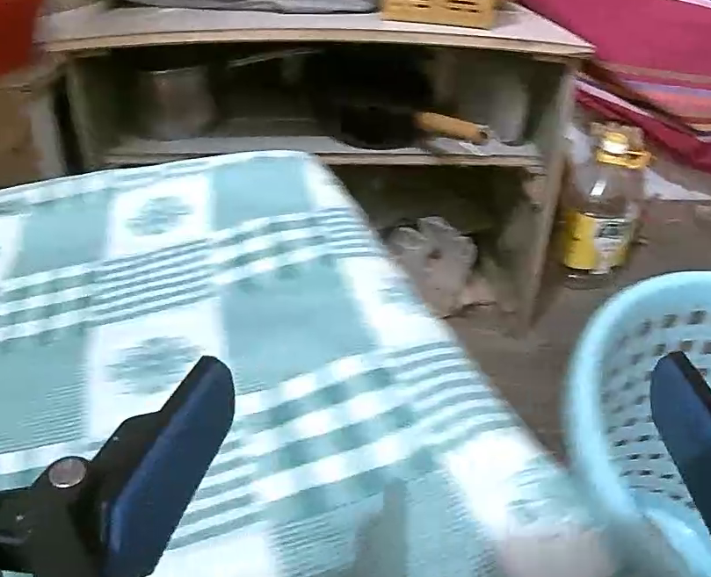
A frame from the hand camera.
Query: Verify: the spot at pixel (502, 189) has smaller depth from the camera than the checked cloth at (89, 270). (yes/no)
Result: no
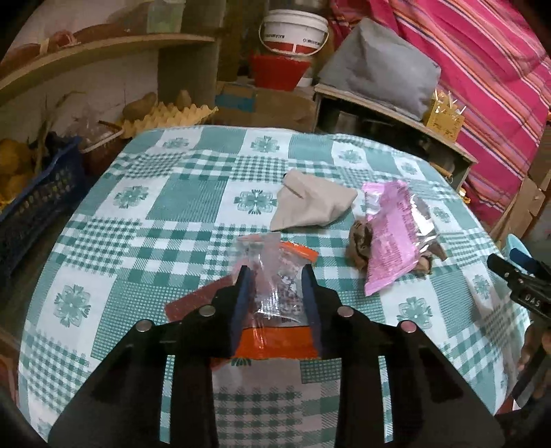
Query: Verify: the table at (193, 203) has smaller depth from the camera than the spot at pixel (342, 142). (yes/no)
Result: yes
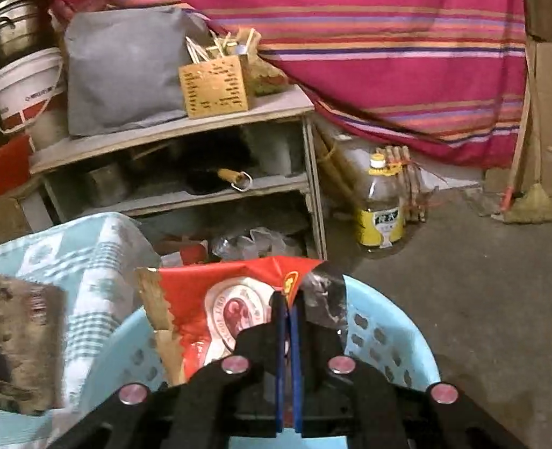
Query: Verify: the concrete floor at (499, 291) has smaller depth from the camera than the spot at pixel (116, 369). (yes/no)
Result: no
